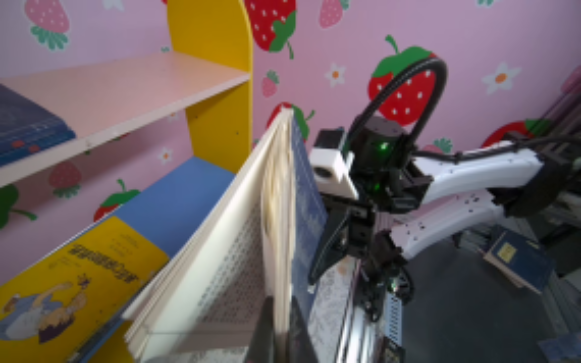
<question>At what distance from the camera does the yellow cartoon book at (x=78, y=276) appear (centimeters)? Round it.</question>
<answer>31 cm.</answer>
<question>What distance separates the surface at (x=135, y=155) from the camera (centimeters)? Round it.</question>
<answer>66 cm.</answer>
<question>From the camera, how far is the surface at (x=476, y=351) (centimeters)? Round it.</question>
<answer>47 cm.</answer>
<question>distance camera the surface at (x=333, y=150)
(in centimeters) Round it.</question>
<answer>19 cm.</answer>
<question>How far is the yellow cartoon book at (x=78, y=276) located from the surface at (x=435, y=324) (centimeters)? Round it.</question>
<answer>74 cm.</answer>
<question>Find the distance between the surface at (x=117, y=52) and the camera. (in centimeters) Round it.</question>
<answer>52 cm.</answer>
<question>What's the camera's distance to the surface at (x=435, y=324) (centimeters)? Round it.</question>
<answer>50 cm.</answer>
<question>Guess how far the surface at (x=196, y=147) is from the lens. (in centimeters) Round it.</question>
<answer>60 cm.</answer>
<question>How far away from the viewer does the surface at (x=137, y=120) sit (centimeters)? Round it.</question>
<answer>24 cm.</answer>
